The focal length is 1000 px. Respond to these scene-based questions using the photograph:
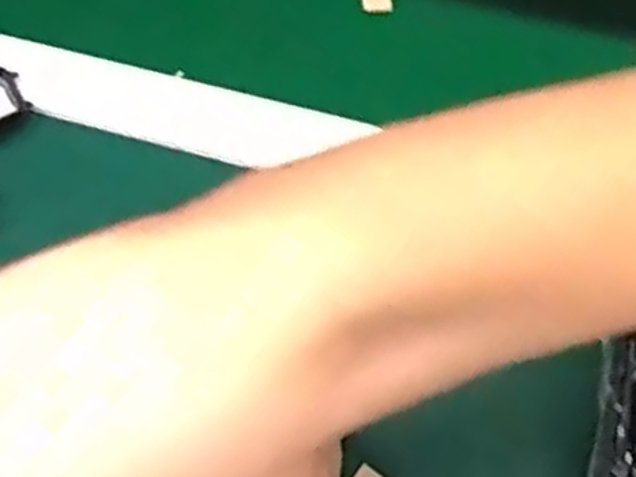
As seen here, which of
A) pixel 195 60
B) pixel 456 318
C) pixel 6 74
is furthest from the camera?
pixel 195 60

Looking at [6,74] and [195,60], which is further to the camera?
[195,60]

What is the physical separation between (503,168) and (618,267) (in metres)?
0.038

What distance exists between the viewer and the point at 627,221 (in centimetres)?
23.0

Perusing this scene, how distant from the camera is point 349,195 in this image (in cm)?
22.9

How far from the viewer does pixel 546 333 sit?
249mm

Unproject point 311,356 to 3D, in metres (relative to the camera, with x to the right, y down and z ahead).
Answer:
(-0.001, 0.026, 0.222)

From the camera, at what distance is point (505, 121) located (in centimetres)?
23.8

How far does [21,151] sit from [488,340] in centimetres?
33.1

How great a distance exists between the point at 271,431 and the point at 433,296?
4.7 centimetres

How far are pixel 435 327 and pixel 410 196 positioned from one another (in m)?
0.031

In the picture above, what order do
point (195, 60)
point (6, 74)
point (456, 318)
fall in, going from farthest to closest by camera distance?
1. point (195, 60)
2. point (6, 74)
3. point (456, 318)

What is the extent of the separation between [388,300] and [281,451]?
4.4 centimetres

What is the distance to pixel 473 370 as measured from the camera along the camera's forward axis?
0.257 m

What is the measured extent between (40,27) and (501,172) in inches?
19.52

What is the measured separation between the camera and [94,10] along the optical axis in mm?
663

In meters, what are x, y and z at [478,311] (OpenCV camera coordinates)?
(0.037, 0.017, 0.232)

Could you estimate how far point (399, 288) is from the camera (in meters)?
0.221

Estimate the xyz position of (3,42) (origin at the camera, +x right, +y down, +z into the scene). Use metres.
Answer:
(-0.169, -0.106, 0.542)

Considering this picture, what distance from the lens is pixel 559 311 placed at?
24.2 cm

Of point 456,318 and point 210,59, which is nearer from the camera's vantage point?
point 456,318

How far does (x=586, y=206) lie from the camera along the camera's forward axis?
0.742 feet
